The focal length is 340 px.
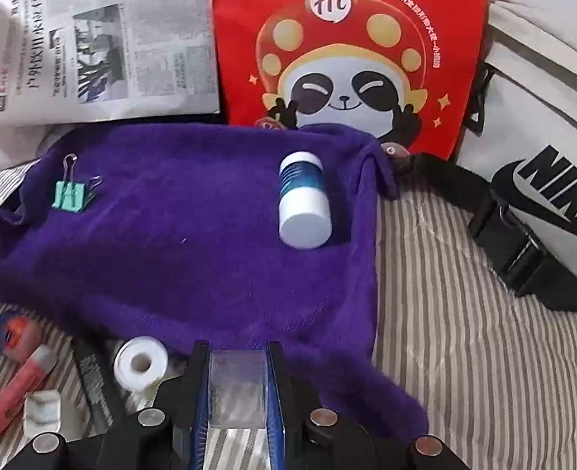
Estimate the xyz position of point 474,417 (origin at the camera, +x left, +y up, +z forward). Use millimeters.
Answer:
(-118, -104, 165)

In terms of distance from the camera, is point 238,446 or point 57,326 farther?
point 57,326

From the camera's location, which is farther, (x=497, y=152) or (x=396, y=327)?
(x=497, y=152)

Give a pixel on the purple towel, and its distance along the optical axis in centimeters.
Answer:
(174, 247), 24.8 centimeters

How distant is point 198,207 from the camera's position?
10.98 inches

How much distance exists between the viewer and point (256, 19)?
252mm

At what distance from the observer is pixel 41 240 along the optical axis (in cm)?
25.4

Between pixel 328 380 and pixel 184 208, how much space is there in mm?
188

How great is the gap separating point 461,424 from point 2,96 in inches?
18.83

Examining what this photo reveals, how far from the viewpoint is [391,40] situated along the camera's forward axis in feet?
0.789

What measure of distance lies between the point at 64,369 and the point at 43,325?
44mm

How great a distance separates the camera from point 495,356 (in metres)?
0.193

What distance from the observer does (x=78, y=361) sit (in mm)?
173

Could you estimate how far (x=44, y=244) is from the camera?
251mm

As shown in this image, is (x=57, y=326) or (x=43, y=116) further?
(x=43, y=116)

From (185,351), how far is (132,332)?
3.5 cm

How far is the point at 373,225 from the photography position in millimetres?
226

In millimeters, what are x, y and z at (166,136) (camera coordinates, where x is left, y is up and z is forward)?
(119, 101, 321)
